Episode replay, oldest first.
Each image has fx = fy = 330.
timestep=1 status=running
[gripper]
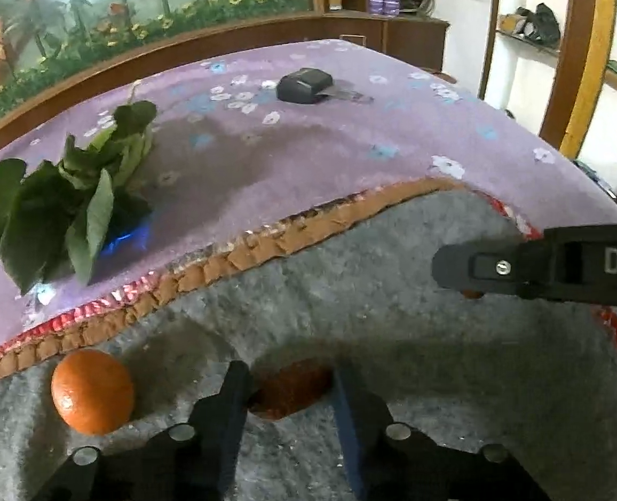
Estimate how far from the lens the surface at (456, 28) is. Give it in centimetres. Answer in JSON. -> {"result_cm": 115.4}
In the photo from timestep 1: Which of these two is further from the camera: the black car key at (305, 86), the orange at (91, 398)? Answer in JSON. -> {"result": "black car key"}
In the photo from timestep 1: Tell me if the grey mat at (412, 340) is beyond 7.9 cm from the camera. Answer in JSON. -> {"result": true}
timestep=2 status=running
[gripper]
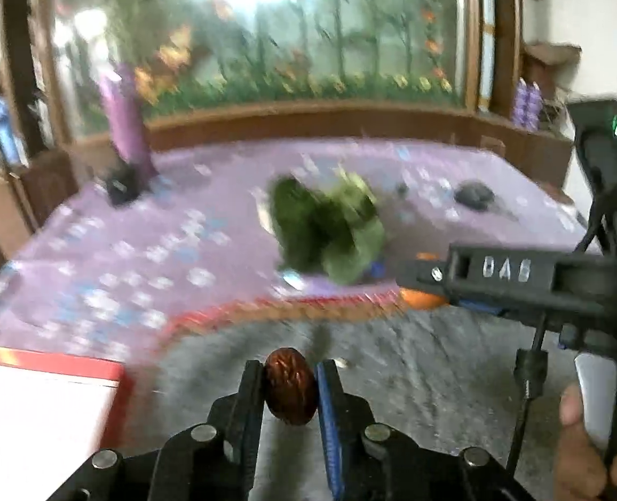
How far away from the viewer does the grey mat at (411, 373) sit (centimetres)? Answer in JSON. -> {"result_cm": 20.7}
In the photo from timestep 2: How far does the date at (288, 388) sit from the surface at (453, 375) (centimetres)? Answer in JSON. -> {"result_cm": 14.9}
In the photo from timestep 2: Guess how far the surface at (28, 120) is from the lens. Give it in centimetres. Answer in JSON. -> {"result_cm": 101.8}
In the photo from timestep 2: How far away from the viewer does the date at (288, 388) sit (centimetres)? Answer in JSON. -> {"result_cm": 10.9}
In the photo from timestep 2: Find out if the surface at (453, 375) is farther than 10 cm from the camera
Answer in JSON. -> {"result": true}
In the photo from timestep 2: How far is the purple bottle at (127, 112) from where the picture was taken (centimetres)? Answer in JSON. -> {"result_cm": 46.0}
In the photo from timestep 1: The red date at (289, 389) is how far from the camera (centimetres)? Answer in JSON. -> {"result_cm": 10.6}
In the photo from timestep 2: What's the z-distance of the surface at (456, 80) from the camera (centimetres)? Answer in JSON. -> {"result_cm": 124.7}
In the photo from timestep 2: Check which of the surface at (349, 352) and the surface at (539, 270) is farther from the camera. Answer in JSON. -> {"result": "surface at (349, 352)"}
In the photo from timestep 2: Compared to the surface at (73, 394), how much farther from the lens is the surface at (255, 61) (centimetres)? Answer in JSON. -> {"result_cm": 98.5}
